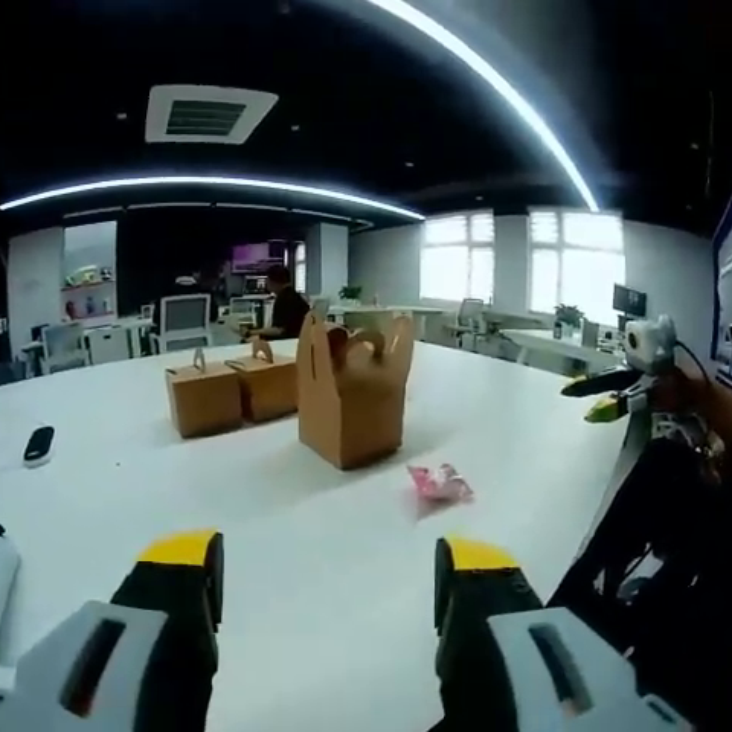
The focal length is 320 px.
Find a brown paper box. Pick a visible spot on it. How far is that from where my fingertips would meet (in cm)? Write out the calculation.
Where the fingertips would meet: pixel (315, 518), depth ~ 12.4 cm
Brown paper box: pixel (269, 377), depth ~ 47.4 cm
Ahead = object depth - fingertip depth = 47.4 - 12.4 = 35.0 cm
Right of the fingertips ~ -7.5 cm
Down from the fingertips ~ -7.5 cm
Total distance = sqrt(ahead**2 + right**2 + down**2) = sqrt(35.0**2 + (-7.5)**2 + (-7.5)**2) = 36.6 cm
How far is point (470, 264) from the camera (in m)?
4.616
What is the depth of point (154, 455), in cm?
37.4
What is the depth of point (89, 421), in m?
0.466
